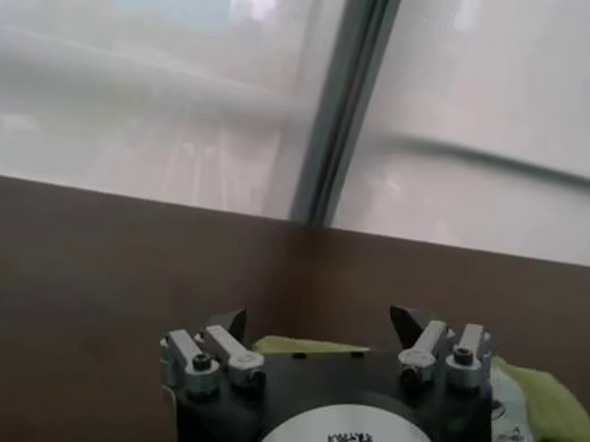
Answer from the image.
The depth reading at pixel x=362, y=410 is 0.136 metres.
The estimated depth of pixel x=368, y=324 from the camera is 0.457 metres.
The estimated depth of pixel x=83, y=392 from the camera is 0.307 metres.
